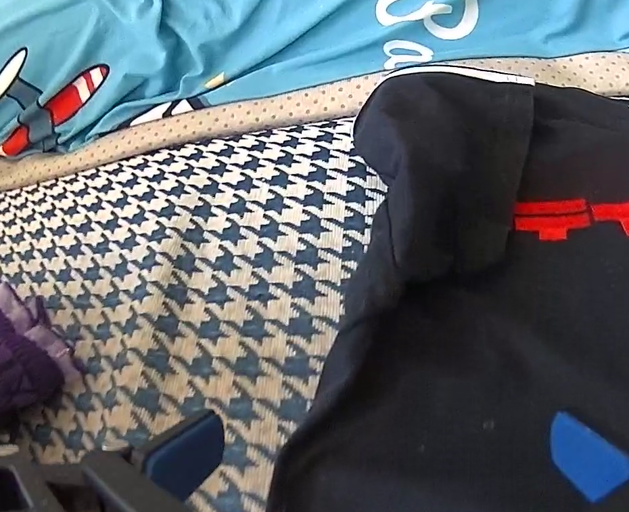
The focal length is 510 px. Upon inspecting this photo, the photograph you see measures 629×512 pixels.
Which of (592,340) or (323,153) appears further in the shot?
(323,153)

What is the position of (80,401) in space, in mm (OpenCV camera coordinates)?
(-128, 75, 243)

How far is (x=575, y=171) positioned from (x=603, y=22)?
0.173m

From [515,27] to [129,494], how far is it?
1.265 feet

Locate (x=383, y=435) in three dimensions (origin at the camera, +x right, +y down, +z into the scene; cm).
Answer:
(2.5, 6.8, 18.2)

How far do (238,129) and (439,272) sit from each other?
22.7 cm

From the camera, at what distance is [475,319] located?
21.0 cm

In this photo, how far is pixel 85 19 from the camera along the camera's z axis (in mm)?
379

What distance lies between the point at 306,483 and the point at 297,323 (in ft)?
0.281

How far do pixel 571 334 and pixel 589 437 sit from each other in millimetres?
109

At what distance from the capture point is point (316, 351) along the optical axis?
230 mm

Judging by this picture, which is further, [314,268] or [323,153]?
[323,153]

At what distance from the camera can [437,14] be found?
34.3 cm

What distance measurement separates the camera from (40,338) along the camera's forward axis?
246 millimetres

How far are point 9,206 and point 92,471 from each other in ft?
1.347

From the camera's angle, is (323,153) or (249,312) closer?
(249,312)

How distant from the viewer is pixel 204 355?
0.243 meters

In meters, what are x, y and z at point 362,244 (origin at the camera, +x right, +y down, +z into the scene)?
(0.025, -0.006, 0.269)

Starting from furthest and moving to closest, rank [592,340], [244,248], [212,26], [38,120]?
[38,120] > [212,26] > [244,248] > [592,340]

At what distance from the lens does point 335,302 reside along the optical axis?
24.7 cm

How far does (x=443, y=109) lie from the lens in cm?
25.8

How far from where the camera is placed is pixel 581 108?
0.899ft

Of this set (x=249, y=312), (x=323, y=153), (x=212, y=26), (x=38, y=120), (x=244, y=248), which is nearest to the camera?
(x=249, y=312)
